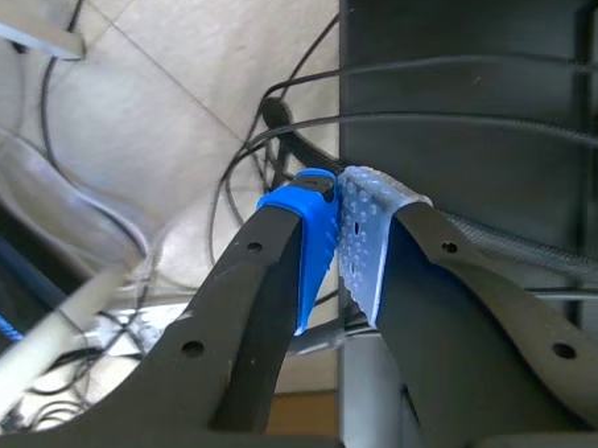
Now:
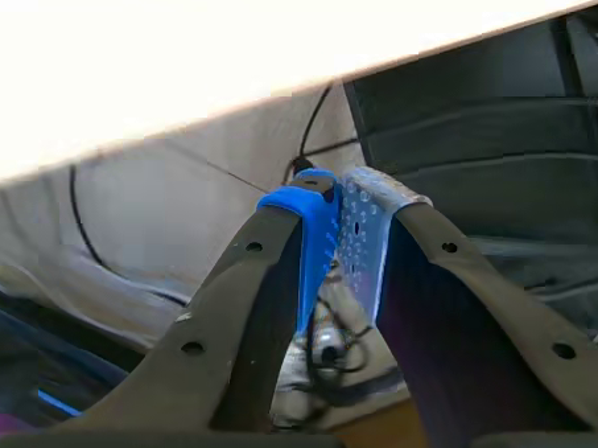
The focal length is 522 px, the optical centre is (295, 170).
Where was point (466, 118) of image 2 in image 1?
[459, 83]
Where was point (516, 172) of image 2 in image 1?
[495, 157]
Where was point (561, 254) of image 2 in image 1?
[516, 252]
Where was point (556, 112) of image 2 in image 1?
[555, 106]
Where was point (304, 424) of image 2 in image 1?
hidden
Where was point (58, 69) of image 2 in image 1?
out of view
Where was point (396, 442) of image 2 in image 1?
[298, 427]
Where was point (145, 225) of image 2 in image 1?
[110, 140]
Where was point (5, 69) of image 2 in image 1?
out of view
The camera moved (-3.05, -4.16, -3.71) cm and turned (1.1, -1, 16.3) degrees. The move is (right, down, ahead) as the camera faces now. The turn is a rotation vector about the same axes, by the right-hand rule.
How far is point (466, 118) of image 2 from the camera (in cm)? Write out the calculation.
Same point in image 1: (459, 83)
Lens distortion: small
With the camera's turn undone = (459, 83) rotated by (-1.1, 1, -16.3) degrees = (439, 49)
Parallax in y = 49 − 118 = -69 px
Pixels from centre = 49 − 170 = -121 px
Depth = (focal length × move down − pixels from centre × move ahead) / parallax = (522 × (-4.16) − (-121) × (-3.71)) / (-69) = (-2171.52 − 448.91) / (-69) = -2620.43 / (-69) = 38.0 cm
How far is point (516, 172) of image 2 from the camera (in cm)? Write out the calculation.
Same point in image 1: (495, 157)
Lens distortion: small
With the camera's turn undone = (495, 157) rotated by (-1.1, 1, -16.3) degrees = (495, 110)
Parallax in y = 110 − 172 = -62 px
Pixels from centre = 110 − 170 = -60 px
Depth = (focal length × move down − pixels from centre × move ahead) / parallax = (522 × (-4.16) − (-60) × (-3.71)) / (-62) = (-2171.52 − 222.6) / (-62) = -2394.12 / (-62) = 38.6 cm
